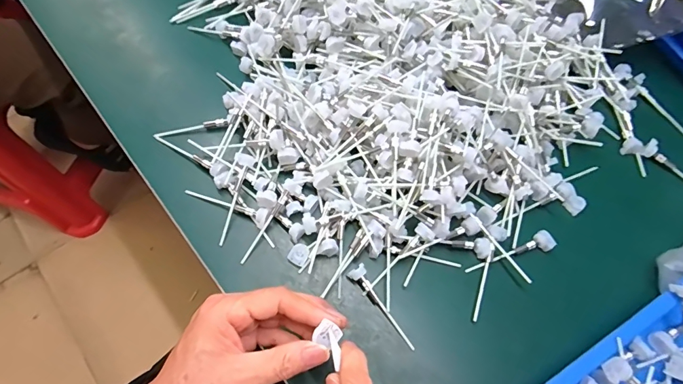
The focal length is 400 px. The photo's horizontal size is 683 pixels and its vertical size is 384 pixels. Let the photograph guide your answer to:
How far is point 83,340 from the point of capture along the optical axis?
3.546ft

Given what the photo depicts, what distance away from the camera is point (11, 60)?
0.61m

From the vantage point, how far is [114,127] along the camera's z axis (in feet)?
1.36

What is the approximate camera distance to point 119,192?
1166 millimetres

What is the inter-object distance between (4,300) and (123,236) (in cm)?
33.5

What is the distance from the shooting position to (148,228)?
1.14 m

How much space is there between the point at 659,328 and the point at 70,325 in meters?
1.27

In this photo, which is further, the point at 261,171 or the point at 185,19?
the point at 185,19

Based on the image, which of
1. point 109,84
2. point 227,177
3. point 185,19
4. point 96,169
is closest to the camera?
point 227,177

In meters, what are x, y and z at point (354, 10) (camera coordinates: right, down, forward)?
(0.014, -0.189, 0.414)

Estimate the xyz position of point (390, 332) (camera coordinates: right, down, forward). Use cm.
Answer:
(4.2, 12.1, 34.3)

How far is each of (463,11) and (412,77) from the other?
0.12 meters

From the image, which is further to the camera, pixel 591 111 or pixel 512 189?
pixel 591 111

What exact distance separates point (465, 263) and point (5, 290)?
1.26 meters

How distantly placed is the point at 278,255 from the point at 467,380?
193mm

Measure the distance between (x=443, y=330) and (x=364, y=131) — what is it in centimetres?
19.1

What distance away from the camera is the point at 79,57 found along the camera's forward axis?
436 mm

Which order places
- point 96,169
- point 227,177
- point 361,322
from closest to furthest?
point 361,322 → point 227,177 → point 96,169

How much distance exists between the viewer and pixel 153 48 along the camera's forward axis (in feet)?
1.53

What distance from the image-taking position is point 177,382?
0.23 metres

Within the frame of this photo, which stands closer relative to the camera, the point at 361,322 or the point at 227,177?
the point at 361,322

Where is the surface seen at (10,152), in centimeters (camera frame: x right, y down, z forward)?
(-74.7, -9.0, 90.0)

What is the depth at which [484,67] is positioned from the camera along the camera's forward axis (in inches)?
15.80
